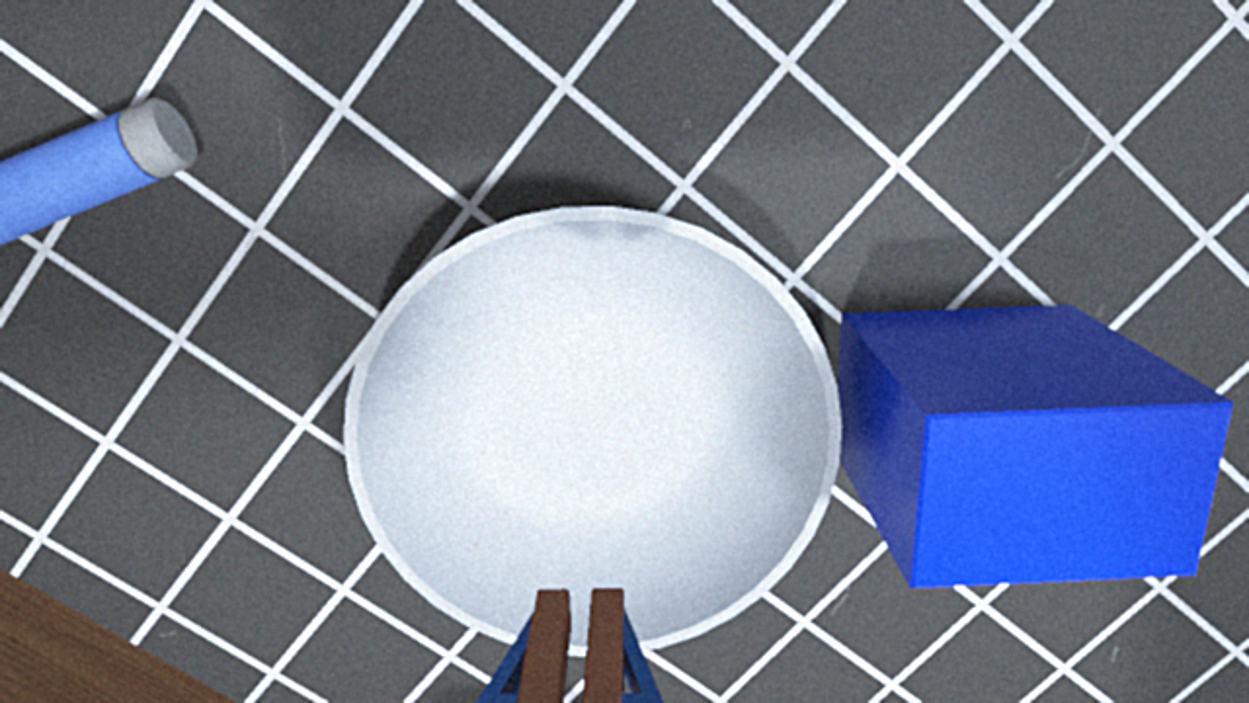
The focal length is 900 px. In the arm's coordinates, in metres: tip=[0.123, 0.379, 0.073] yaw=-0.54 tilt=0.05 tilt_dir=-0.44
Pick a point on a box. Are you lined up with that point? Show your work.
Box: pixel (1025, 446)
Spot straight below the gripper: (588, 334)
Gap right in the image: about 0.090 m
Gap up in the image: about -0.006 m
Image right, in the arm's axes = (cos(yaw), sin(yaw)) = (cos(-0.54), sin(-0.54)) = (0.858, -0.514)
Image up, in the arm's axes = (-sin(yaw), cos(yaw)) = (0.514, 0.858)
Move = gap right * image right + gap up * image up = 0.090 * (0.858, -0.514) + (-0.006) * (0.514, 0.858) = (0.074, -0.051) m
New position = tip + move = (0.123, 0.379) + (0.074, -0.051) = (0.197, 0.328) m
Distance to move = sqrt(0.074^2 + (-0.051)^2) = 0.090 m
Lined up (within 0.02 m)? 0.090 >= 0.02, so no
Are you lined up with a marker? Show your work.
Marker: pixel (92, 166)
Spot straight below the gripper: (588, 334)
Gap right in the image: about -0.113 m
Gap up in the image: about 0.050 m
Image right, in the arm's axes = (cos(yaw), sin(yaw)) = (cos(-0.54), sin(-0.54)) = (0.858, -0.514)
Image up, in the arm's axes = (-sin(yaw), cos(yaw)) = (0.514, 0.858)
Move = gap right * image right + gap up * image up = -0.113 * (0.858, -0.514) + 0.050 * (0.514, 0.858) = (-0.071, 0.101) m
New position = tip + move = (0.123, 0.379) + (-0.071, 0.101) = (0.052, 0.480) m
Distance to move = sqrt((-0.071)^2 + 0.101^2) = 0.123 m
Lined up (within 0.02 m)? 0.123 >= 0.02, so no
